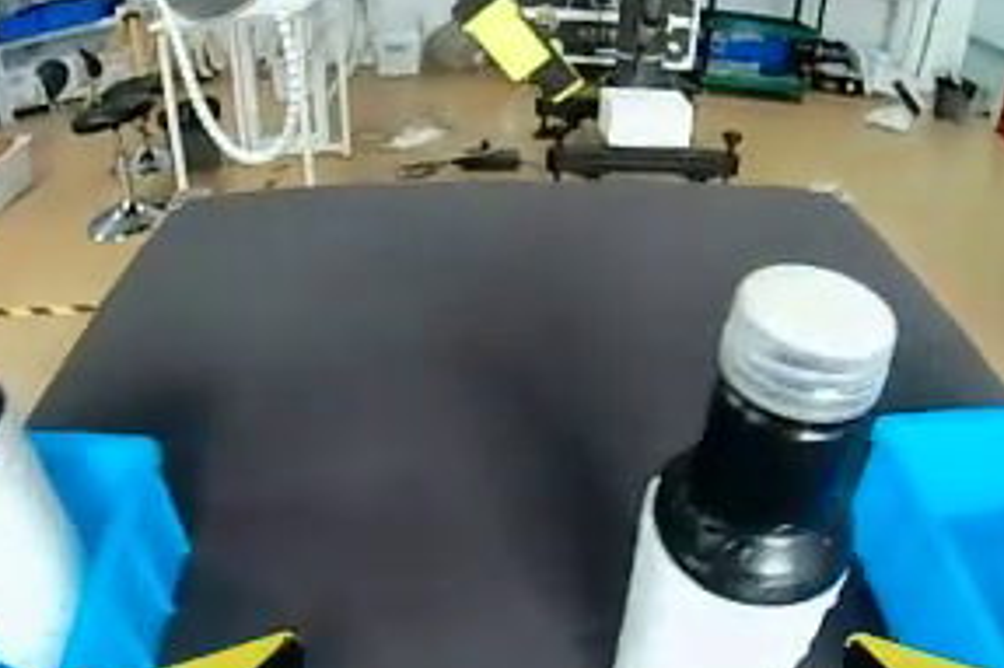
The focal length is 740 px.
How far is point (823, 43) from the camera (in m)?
3.85
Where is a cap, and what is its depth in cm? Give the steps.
Pixel: (806, 344)
Opposite edges: (729, 321), (887, 366)
Span in pixels = sqrt((887 - 729)^2 + (366 - 321)^2) = 164 px
Real span ≈ 3.8 cm
Depth = focal length * real span / span in pixels = 740 * 3.8 / 164 = 17.1 cm
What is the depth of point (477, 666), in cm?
29.5
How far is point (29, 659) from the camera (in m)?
0.22
